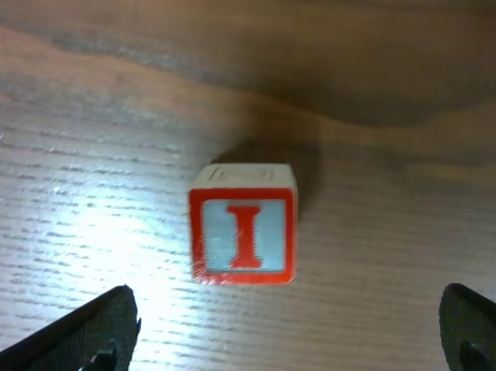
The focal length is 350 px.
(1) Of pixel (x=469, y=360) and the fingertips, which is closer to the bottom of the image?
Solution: Pixel (x=469, y=360) is closer to the bottom edge than the fingertips.
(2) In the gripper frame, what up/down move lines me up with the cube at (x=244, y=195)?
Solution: It's 0.029 m up in the gripper's frame.
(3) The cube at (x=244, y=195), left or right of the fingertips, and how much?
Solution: That's 0.010 m left.
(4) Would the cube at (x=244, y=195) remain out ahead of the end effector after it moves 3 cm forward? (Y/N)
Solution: N
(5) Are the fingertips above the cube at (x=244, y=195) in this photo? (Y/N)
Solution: N.
